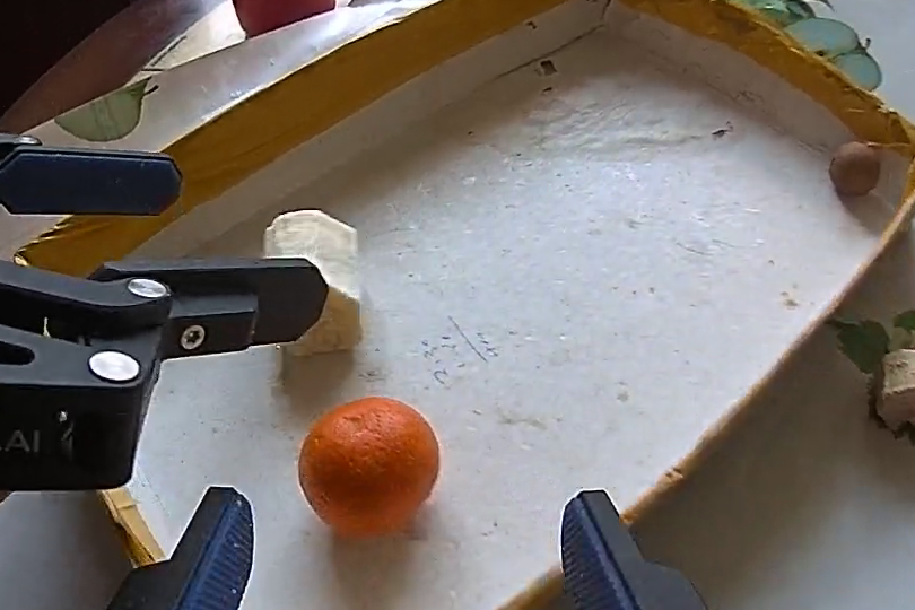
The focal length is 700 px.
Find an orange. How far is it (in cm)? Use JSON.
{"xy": [368, 462], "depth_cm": 16.2}
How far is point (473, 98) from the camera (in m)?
0.295
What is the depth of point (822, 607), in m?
0.151
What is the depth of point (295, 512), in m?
0.189
